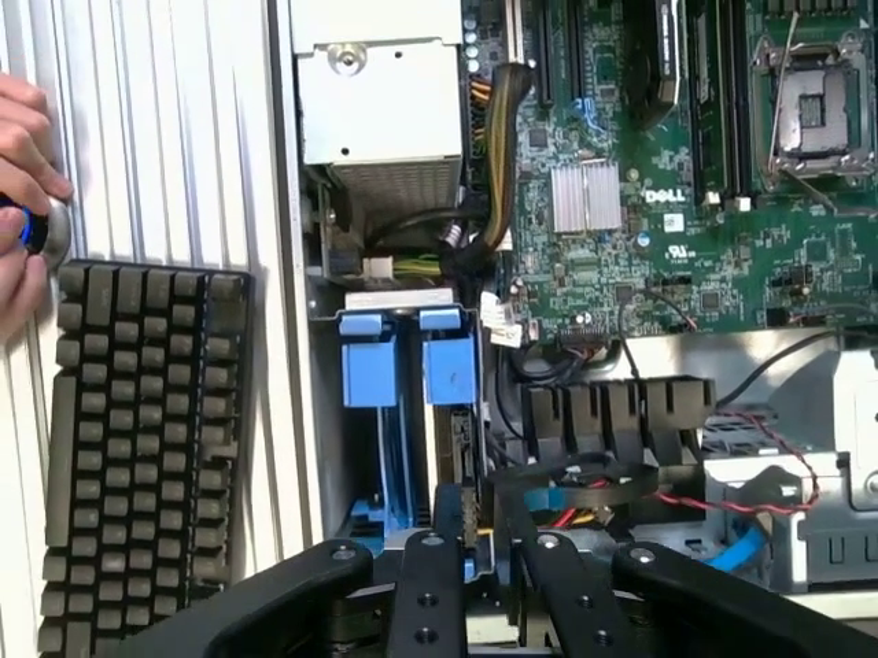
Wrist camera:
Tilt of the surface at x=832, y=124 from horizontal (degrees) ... 1°
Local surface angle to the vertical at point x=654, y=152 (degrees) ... 90°
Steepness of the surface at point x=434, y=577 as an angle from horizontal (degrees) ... 89°
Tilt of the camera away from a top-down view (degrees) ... 1°
